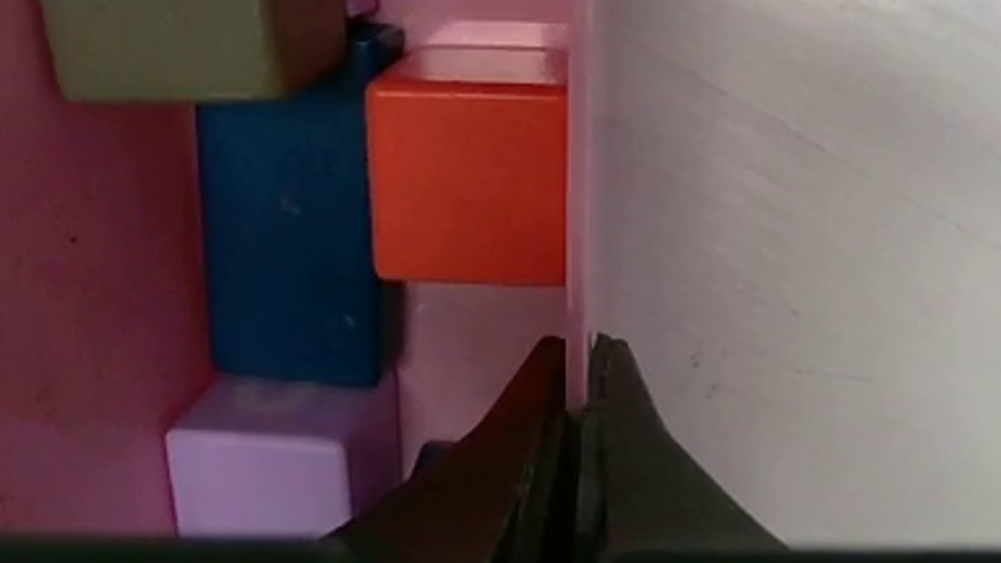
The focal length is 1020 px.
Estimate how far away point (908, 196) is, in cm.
17.7
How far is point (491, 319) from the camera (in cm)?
18.3
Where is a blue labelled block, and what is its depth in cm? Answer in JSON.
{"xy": [295, 298], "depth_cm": 16.4}
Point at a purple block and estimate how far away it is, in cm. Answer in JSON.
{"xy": [272, 457], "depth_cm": 15.9}
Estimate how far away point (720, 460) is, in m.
0.196
